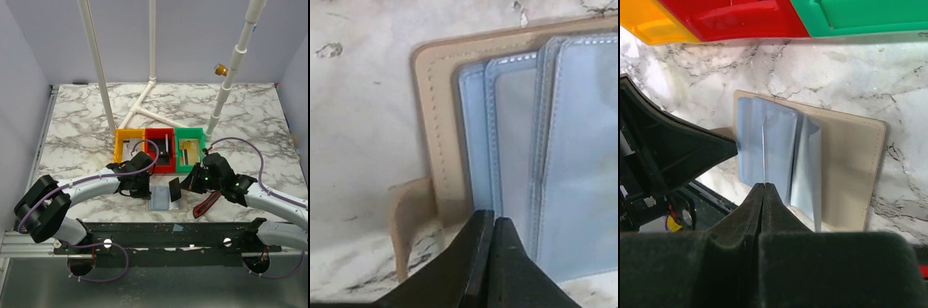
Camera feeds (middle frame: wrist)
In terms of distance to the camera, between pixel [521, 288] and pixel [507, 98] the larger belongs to pixel [507, 98].
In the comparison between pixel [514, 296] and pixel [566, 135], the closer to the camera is pixel [514, 296].
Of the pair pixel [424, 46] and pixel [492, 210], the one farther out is pixel [492, 210].
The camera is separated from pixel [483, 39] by 13 centimetres.
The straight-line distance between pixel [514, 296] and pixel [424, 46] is 7 centimetres.
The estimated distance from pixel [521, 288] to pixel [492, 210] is 7 centimetres.
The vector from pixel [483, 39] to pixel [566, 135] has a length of 4 centimetres.
